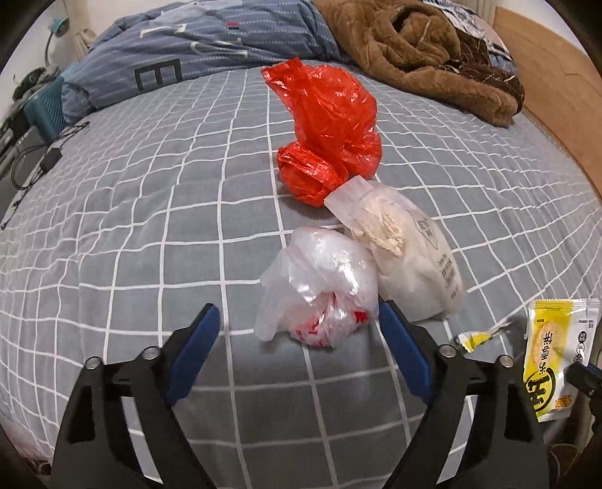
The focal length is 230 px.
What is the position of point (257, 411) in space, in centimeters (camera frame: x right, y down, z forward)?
(-2.4, 9.4, 10.7)

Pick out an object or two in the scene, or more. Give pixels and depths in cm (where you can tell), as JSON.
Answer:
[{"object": "clear plastic bag", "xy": [320, 293]}, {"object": "red plastic bag", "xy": [327, 128], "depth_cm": 14.3}, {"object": "brown blanket", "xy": [425, 49]}, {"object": "blue duvet", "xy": [196, 45]}, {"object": "white cotton-pad pouch", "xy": [418, 256], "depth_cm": 10.7}, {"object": "bed", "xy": [158, 211], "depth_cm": 18.7}]

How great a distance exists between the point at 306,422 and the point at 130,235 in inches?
8.12

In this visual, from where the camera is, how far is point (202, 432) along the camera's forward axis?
0.314 ft

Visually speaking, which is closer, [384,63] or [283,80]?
[283,80]

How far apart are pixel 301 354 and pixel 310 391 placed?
0.078 feet

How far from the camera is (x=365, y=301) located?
104 millimetres

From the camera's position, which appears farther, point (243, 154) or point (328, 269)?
point (243, 154)

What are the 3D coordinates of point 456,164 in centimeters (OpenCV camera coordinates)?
(20.7, -10.9, 23.7)

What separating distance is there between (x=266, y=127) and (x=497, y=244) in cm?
30.5

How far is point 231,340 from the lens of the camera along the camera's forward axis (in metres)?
0.134

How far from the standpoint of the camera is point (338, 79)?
129 millimetres

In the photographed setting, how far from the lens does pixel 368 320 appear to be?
0.110 m

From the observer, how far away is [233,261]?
0.539 ft

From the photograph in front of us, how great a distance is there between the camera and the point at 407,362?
0.249 ft

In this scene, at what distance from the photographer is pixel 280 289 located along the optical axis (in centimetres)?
10.6

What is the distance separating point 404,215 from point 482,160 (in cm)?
28.3

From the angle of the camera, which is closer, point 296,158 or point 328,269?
point 328,269
